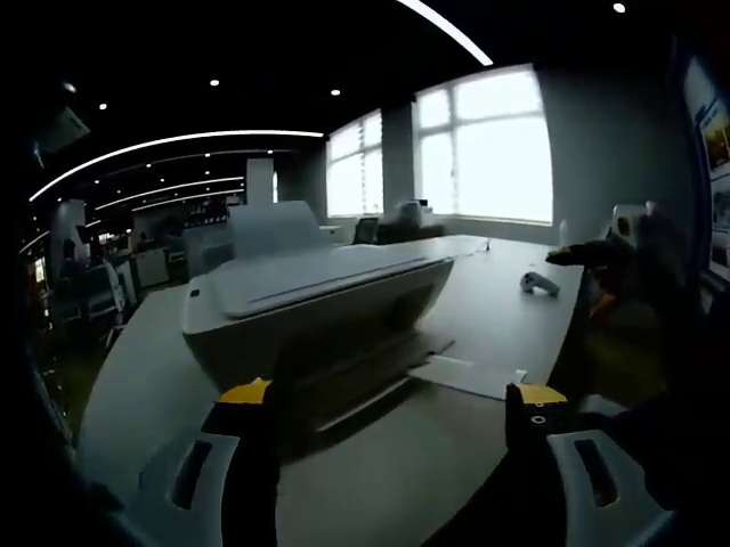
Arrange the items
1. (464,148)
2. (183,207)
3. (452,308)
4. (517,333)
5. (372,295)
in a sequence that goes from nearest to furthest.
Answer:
(372,295), (517,333), (452,308), (464,148), (183,207)

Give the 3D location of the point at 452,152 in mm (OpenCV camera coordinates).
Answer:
(811, -1468, 2525)

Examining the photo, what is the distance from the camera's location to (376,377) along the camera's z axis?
299 mm

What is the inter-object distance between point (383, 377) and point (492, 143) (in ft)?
8.67

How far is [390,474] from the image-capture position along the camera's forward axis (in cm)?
17.1

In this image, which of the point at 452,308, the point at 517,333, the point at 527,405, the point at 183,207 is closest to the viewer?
the point at 527,405

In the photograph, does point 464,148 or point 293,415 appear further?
point 464,148

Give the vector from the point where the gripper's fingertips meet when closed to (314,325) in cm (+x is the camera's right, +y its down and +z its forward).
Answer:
(-7.2, 0.2, 12.4)

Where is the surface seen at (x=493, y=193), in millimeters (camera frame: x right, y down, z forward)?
(1161, -878, 2279)

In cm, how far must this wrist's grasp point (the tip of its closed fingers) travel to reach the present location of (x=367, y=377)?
19.6

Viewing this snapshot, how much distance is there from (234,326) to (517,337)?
17.57 inches

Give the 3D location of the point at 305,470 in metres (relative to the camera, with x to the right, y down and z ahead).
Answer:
(-0.077, 0.191, 0.171)

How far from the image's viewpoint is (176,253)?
393.9 cm

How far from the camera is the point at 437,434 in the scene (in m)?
0.22

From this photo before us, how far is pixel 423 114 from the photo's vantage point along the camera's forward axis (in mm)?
2667

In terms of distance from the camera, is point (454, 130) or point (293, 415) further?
point (454, 130)

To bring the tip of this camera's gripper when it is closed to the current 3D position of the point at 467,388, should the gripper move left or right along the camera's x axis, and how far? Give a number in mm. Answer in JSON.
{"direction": "right", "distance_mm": 95}

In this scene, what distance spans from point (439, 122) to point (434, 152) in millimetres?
412

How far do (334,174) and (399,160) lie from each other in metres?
2.00

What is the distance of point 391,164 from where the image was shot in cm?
326.4

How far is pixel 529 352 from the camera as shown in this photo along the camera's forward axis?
345 millimetres

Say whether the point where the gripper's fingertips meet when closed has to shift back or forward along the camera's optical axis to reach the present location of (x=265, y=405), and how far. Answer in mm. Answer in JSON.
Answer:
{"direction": "back", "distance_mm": 44}

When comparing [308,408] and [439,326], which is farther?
[439,326]

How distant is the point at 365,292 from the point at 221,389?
0.21m

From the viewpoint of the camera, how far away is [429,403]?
0.27 m

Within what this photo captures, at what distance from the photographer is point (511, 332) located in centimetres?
42.3

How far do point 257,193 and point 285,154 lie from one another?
1281 millimetres
